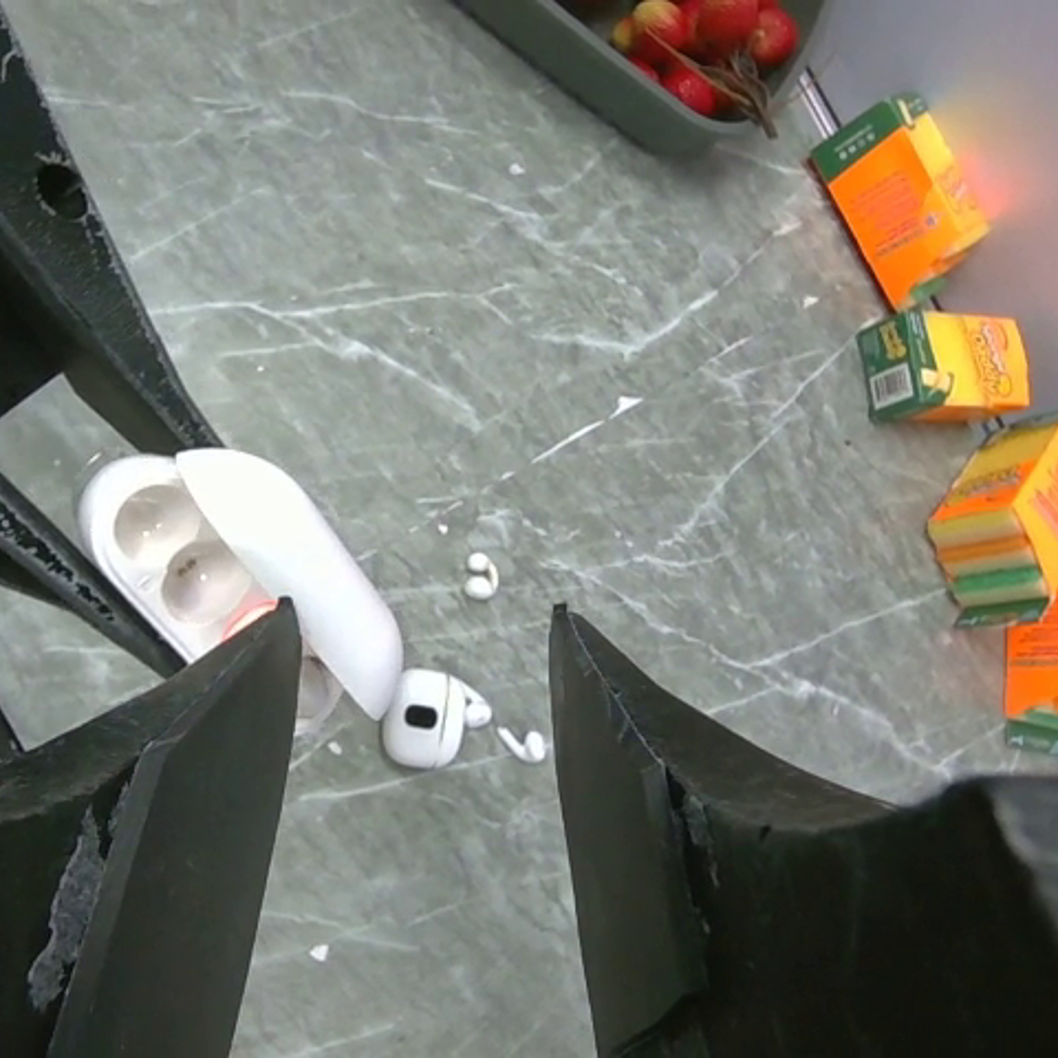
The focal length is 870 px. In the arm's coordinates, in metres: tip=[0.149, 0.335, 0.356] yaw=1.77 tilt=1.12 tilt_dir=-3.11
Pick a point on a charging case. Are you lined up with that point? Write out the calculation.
Charging case: at (206, 534)
Spot straight below the gripper: (394, 638)
Offset right in the picture ~ -0.036 m
Offset up in the picture ~ 0.019 m
Picture right, in the arm's axes = (cos(yaw), sin(yaw)) = (cos(1.77), sin(1.77)) = (-0.198, 0.980)
Picture up, in the arm's axes = (-sin(yaw), cos(yaw)) = (-0.980, -0.198)
Move = offset right * picture right + offset up * picture up = -0.036 * (-0.198, 0.980) + 0.019 * (-0.980, -0.198) = (-0.011, -0.039) m
New position = tip + move = (0.149, 0.335) + (-0.011, -0.039) = (0.138, 0.296) m
Length of the move = sqrt((-0.011)**2 + (-0.039)**2) = 0.041 m
Lined up (within 0.02 m)? 0.041 >= 0.02, so no
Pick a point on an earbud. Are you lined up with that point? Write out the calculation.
Earbud: at (481, 585)
Spot straight below the gripper: (394, 638)
Offset right in the picture ~ 0.142 m
Offset up in the picture ~ 0.062 m
Picture right, in the arm's axes = (cos(yaw), sin(yaw)) = (cos(1.77), sin(1.77)) = (-0.198, 0.980)
Picture up, in the arm's axes = (-sin(yaw), cos(yaw)) = (-0.980, -0.198)
Move = offset right * picture right + offset up * picture up = 0.142 * (-0.198, 0.980) + 0.062 * (-0.980, -0.198) = (-0.089, 0.127) m
New position = tip + move = (0.149, 0.335) + (-0.089, 0.127) = (0.060, 0.462) m
Length of the move = sqrt((-0.089)**2 + 0.127**2) = 0.155 m
Lined up (within 0.02 m)? 0.155 >= 0.02, so no
